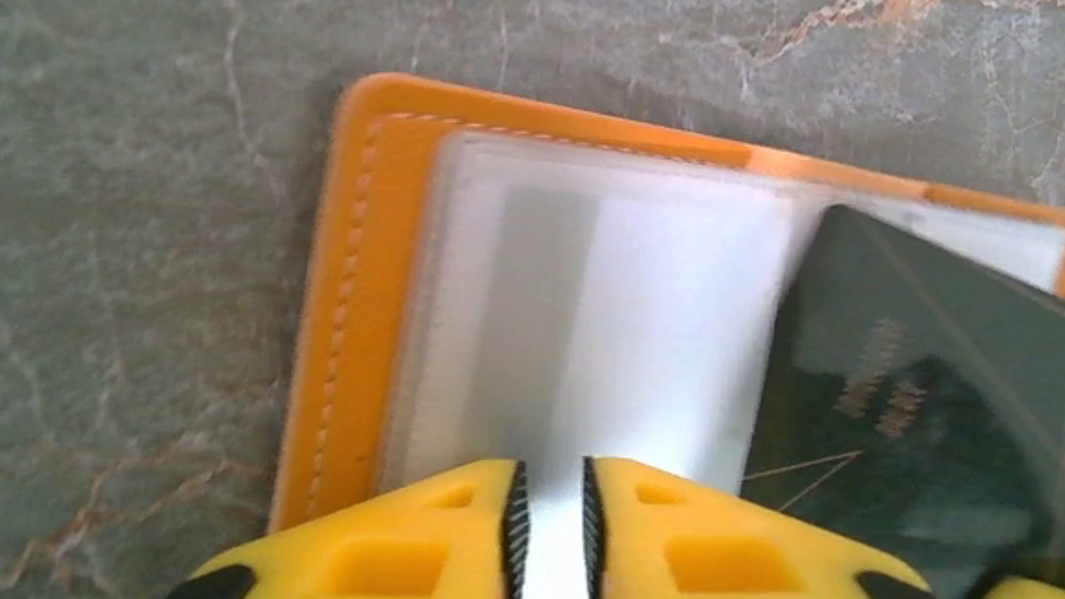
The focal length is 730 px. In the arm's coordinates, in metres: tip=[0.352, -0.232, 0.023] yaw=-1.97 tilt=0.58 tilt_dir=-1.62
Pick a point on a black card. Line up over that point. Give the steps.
Black card: pixel (960, 388)
Going straight down, the gripper lands at: (536, 476)
Error right in the image ~ 0.053 m
Error up in the image ~ 0.009 m
Image right, in the arm's axes = (cos(yaw), sin(yaw)) = (cos(-1.97), sin(-1.97)) = (-0.389, -0.921)
Image up, in the arm's axes = (-sin(yaw), cos(yaw)) = (0.921, -0.389)
Move = error right * image right + error up * image up = 0.053 * (-0.389, -0.921) + 0.009 * (0.921, -0.389) = (-0.012, -0.052) m
Goal = tip + move = (0.352, -0.232) + (-0.012, -0.052) = (0.340, -0.284) m
Distance to move = sqrt((-0.012)**2 + (-0.052)**2) = 0.053 m
Lined up before moving (within 0.02 m)? 0.053 >= 0.02, so no
